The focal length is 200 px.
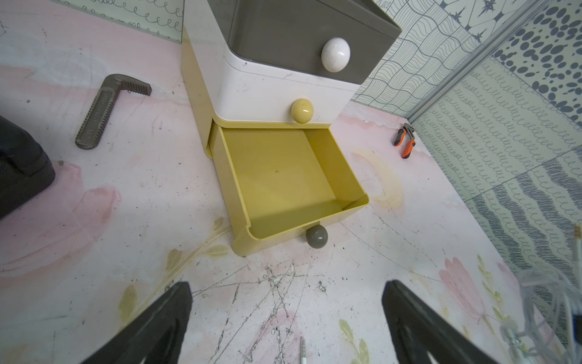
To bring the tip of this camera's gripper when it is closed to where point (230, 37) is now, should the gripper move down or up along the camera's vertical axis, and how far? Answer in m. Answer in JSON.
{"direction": "up", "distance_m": 0.167}

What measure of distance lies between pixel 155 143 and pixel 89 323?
183 mm

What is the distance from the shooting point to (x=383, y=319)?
27.8cm

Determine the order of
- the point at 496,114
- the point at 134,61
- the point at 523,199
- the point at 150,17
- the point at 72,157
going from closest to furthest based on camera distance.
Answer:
the point at 72,157 → the point at 134,61 → the point at 150,17 → the point at 523,199 → the point at 496,114

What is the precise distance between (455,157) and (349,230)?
1.963ft

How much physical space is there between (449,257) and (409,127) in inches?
16.42

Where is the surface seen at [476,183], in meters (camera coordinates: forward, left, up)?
(0.637, -0.593, -0.018)

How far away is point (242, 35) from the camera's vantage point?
17.2 cm

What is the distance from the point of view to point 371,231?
0.36 metres

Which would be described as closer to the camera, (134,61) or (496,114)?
(134,61)

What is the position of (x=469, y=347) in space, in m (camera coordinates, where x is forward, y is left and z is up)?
(0.060, -0.053, -0.047)

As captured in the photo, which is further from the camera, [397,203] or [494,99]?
[494,99]

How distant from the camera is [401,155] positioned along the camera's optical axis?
1.889 feet

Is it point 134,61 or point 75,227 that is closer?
point 75,227

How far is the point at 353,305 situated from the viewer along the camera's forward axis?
0.27 metres

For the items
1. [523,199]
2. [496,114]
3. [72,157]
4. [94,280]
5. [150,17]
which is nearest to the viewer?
[94,280]

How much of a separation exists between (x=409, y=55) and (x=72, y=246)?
782 millimetres

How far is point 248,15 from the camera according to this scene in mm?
162

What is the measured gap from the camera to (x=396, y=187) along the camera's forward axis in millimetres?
474

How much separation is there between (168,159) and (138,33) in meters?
0.26

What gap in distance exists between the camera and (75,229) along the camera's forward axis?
0.19 meters

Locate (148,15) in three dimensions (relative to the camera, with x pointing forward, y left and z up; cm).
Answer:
(38.1, 25.9, 28.3)

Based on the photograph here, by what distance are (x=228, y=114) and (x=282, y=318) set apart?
0.22 metres

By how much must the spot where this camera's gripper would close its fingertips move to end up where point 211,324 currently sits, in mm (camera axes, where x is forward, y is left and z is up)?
(100, 72, -81)

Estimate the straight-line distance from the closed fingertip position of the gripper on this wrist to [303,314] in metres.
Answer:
0.17

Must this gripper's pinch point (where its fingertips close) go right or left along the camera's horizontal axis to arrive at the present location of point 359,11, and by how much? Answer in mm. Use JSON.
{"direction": "right", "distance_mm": 69}

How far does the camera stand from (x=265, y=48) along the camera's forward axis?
7.30 inches
